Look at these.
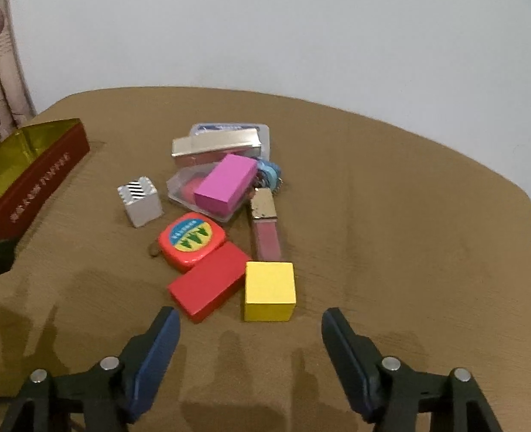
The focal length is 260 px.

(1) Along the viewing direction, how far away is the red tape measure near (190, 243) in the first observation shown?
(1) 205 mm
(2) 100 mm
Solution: (1) 205 mm
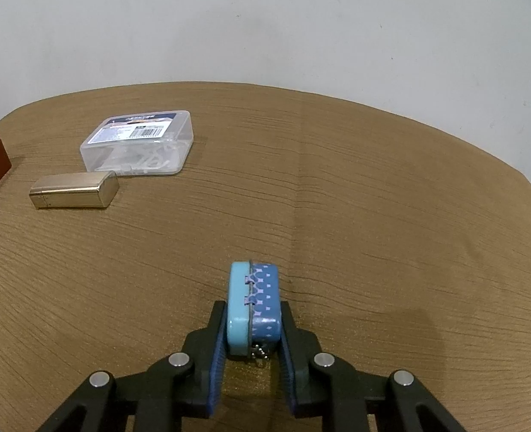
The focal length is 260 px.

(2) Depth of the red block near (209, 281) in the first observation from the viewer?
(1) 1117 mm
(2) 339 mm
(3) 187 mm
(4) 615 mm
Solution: (3) 187 mm
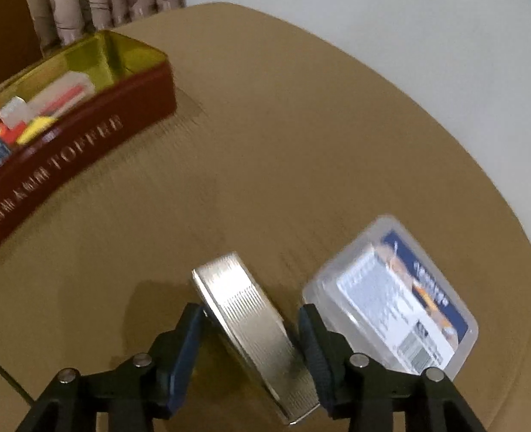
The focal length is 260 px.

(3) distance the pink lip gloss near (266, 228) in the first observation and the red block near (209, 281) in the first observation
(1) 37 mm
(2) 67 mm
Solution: (2) 67 mm
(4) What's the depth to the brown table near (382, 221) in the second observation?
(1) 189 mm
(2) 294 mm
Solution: (1) 189 mm
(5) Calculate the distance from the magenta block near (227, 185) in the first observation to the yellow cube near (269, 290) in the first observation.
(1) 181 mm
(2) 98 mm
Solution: (2) 98 mm
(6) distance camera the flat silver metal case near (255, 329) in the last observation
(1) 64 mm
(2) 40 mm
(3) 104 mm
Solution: (3) 104 mm
